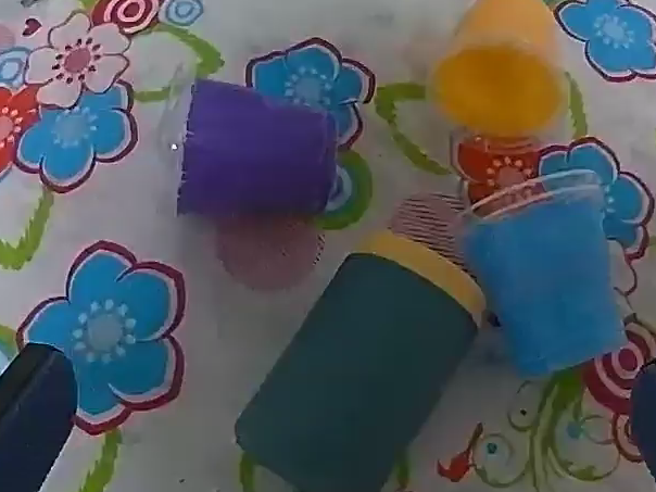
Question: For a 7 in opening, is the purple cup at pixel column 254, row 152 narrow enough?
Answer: Yes

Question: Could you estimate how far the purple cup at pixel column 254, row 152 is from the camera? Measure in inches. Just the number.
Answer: 11.9

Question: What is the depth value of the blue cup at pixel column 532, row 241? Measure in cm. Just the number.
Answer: 28.8

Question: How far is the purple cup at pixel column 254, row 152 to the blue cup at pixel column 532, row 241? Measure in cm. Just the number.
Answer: 13.1

